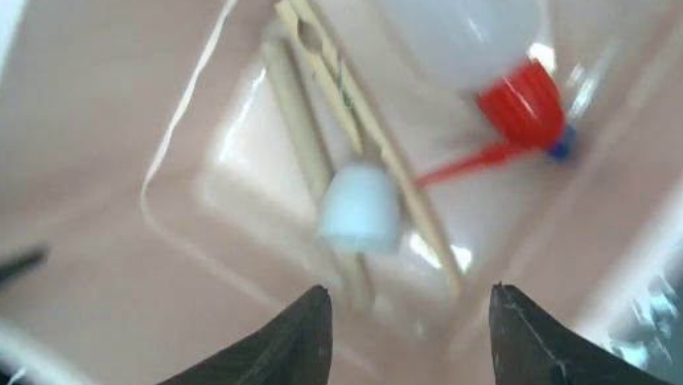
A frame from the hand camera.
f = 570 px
**Please estimate the fingertips' distance from the pink tub at column 82, row 69.
A: 26 centimeters
B: 15 centimeters
C: 43 centimeters**
B: 15 centimeters

